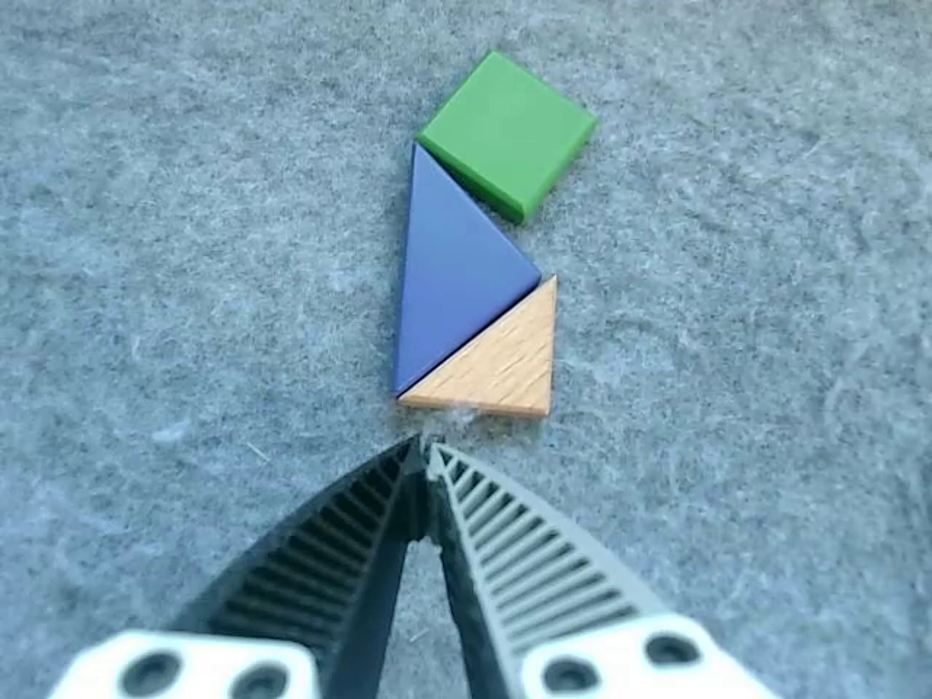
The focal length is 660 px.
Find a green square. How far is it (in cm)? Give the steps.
Pixel: (507, 131)
Edges: (454, 94), (560, 175)
Size in pixels = √((560 − 454)² + (175 − 94)²) = 133 px
Real size ≈ 3.4 cm
Distance = focal length × real size / size in pixels = 660 × 3.4 / 133 = 16.9 cm
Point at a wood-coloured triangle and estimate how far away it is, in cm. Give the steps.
Pixel: (498, 370)
Edges: (476, 337), (538, 416)
Size in pixels = √((538 − 476)² + (416 − 337)²) = 100 px
Real size ≈ 2.3 cm
Distance = focal length × real size / size in pixels = 660 × 2.3 / 100 = 15.2 cm
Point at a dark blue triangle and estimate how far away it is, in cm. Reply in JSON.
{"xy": [452, 284], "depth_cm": 15.4}
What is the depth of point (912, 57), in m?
0.190
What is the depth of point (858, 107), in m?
0.183
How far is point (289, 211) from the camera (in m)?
0.163
